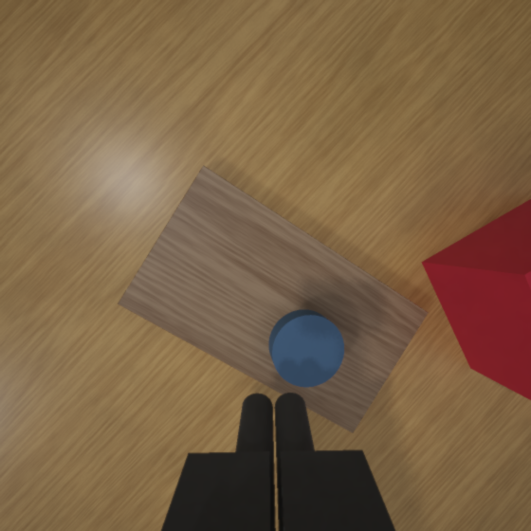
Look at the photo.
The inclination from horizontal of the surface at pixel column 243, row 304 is 0 deg.
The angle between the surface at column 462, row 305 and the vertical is 0 deg.
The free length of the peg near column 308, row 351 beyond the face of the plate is 0.015 meters.
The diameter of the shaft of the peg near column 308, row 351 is 0.046 meters.
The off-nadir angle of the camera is 9 deg.
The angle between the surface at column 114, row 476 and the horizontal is 0 deg.
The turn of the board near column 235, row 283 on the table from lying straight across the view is 32 deg.
